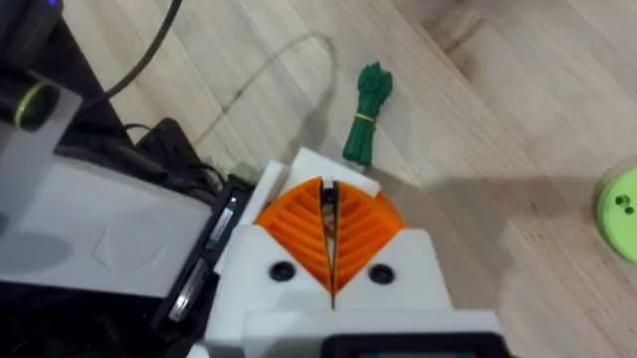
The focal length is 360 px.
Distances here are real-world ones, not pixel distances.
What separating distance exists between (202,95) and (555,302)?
0.42 m

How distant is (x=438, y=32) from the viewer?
1.179 feet

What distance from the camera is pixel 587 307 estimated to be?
315 millimetres

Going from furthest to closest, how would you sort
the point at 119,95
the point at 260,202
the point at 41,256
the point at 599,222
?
1. the point at 119,95
2. the point at 599,222
3. the point at 260,202
4. the point at 41,256

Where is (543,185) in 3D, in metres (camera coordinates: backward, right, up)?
(-0.328, 0.199, -0.010)

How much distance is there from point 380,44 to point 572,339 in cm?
32.7

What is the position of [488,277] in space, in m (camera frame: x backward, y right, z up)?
(-0.339, 0.154, -0.097)

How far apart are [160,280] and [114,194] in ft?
0.18

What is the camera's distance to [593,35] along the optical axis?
320mm

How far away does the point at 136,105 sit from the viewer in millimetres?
469

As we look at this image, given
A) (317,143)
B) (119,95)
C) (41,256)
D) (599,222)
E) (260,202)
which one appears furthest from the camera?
(119,95)

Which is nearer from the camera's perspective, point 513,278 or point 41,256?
point 41,256

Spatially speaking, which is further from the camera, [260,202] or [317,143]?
[317,143]

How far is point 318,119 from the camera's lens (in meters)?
0.39

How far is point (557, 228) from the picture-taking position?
0.32 m

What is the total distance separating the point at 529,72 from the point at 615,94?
7.1cm

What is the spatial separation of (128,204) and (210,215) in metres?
0.04

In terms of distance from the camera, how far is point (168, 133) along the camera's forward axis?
44.0cm

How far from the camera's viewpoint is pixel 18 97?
0.13m

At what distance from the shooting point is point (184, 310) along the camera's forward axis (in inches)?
8.08

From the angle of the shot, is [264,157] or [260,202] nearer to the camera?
[260,202]

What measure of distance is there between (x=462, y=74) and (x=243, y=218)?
0.26 m

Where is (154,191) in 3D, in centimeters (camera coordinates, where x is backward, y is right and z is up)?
(-18.2, -8.4, -0.9)
